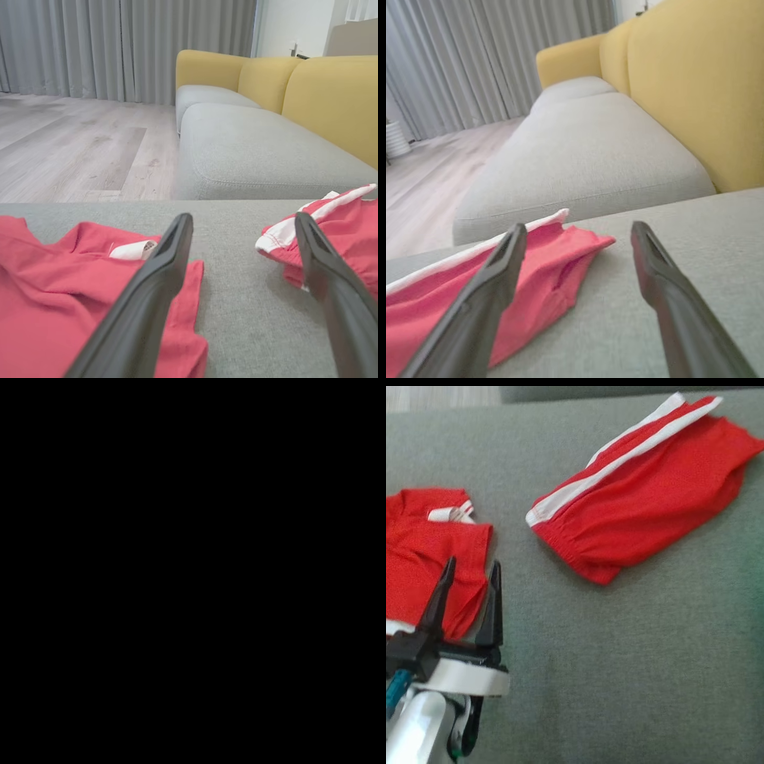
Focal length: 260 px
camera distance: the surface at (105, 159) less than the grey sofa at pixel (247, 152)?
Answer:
no
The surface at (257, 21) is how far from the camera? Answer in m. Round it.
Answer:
~3.0 meters
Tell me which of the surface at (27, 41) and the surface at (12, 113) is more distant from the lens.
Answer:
the surface at (27, 41)
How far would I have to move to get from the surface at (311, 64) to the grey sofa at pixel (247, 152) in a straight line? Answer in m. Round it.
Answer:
~0.9 meters
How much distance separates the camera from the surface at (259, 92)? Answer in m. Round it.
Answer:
~1.9 meters
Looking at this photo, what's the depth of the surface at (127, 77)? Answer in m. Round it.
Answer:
~3.4 meters
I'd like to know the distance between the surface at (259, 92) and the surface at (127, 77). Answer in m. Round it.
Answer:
~2.0 meters
